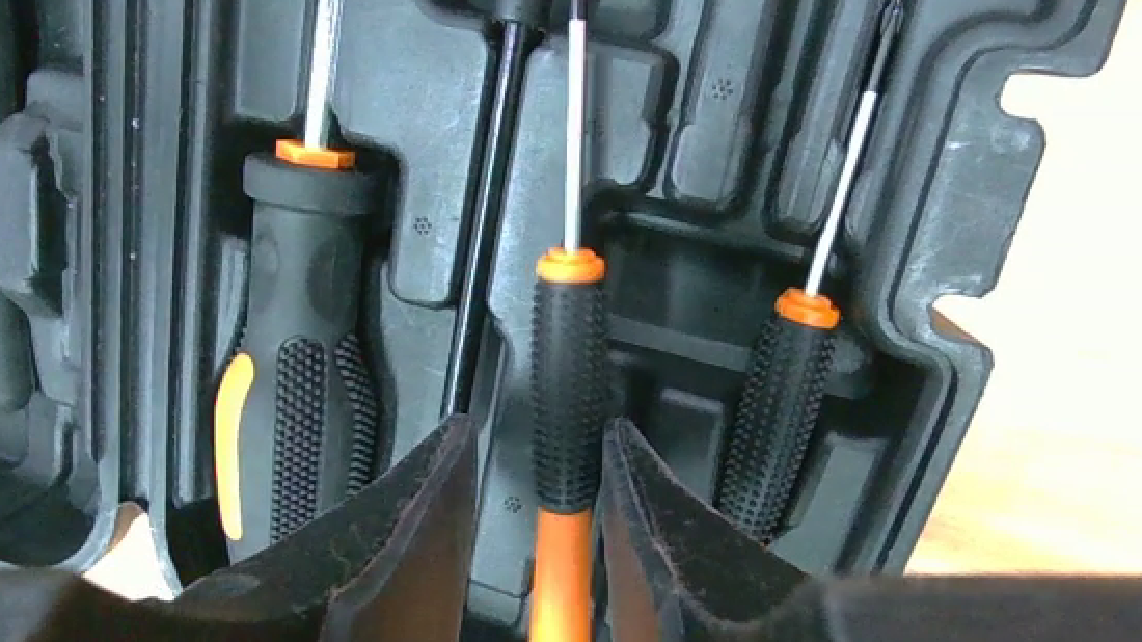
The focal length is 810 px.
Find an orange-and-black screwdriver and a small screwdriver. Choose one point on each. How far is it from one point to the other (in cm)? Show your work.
Orange-and-black screwdriver: pixel (567, 298), depth ≈ 13.4 cm
Small screwdriver: pixel (794, 348), depth ≈ 13.7 cm
Difference in the image plane ≈ 3.9 cm
Depth difference = 13.7 − 13.4 = 0.3 cm
Straight-line distance = √(difference in the image plane² + depth difference²) = √(3.9² + 0.3²) = 3.9 cm
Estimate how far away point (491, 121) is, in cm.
14.1
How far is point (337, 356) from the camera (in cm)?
15.8
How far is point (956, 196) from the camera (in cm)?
11.8
